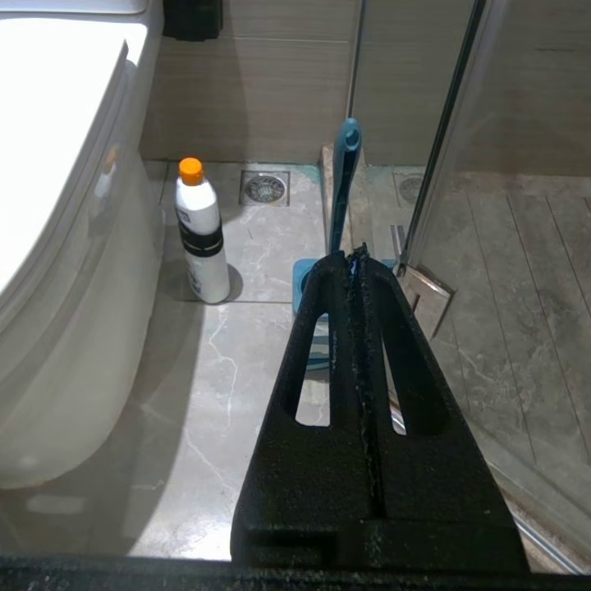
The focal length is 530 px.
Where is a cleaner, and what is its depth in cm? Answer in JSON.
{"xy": [194, 194], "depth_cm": 72.6}
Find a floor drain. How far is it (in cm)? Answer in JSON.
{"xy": [264, 187], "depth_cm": 107.2}
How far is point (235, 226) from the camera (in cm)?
100.8
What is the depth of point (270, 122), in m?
1.038
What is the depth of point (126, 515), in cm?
69.1
